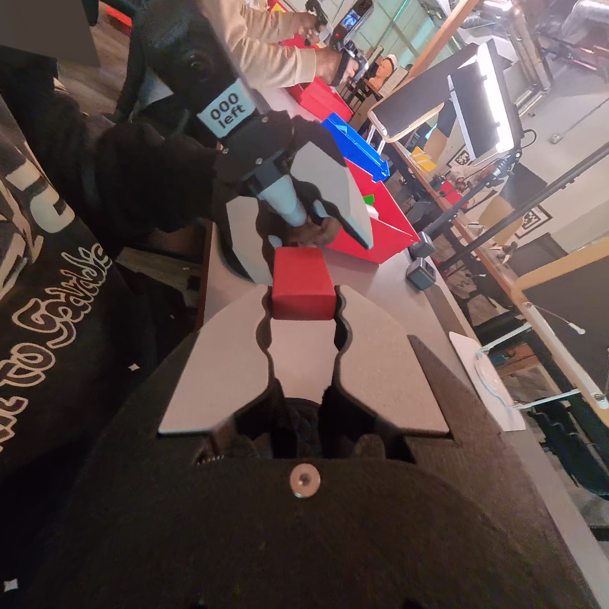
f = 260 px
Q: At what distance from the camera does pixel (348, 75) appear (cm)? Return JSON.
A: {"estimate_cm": 81.7}
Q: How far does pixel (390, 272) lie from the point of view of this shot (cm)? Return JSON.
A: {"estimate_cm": 62.6}
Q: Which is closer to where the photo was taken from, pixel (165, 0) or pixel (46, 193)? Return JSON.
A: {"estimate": "pixel (165, 0)"}
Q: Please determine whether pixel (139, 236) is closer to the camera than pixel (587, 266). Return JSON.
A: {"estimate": true}
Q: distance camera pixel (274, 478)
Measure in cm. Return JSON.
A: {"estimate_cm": 5.0}
